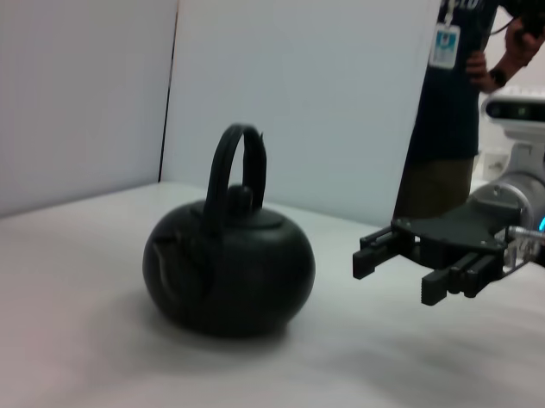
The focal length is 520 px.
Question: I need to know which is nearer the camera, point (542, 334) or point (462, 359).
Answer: point (462, 359)

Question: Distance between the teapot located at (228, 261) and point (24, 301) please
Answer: 6.7 in

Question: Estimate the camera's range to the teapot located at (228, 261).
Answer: 14.1 in

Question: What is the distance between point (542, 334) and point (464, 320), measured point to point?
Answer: 2.8 in

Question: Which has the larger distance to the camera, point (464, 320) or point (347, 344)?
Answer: point (464, 320)

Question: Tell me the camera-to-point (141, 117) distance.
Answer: 32.3 in

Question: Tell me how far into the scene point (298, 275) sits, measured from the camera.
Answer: 15.3 in

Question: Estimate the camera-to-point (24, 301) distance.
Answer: 15.9 in

